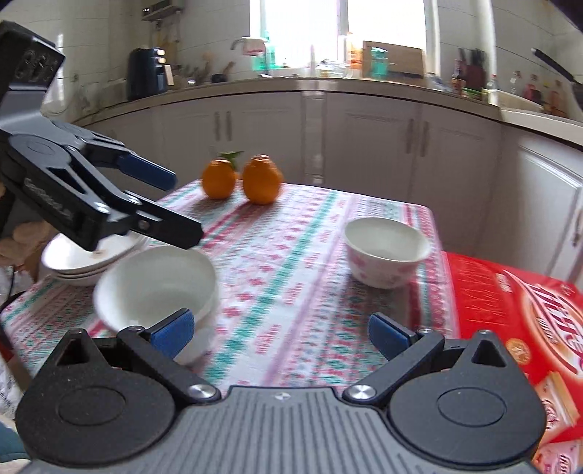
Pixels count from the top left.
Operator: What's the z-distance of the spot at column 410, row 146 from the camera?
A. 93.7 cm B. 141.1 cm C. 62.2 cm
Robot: A.
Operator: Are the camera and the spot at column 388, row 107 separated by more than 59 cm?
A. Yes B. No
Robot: A.
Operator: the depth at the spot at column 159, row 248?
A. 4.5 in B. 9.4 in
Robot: B.
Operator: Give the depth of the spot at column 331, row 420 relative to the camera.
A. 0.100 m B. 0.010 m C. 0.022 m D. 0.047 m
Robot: D.
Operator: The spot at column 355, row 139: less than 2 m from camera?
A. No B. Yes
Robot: B.
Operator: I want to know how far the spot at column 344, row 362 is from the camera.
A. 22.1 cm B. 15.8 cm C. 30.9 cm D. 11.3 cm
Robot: A.
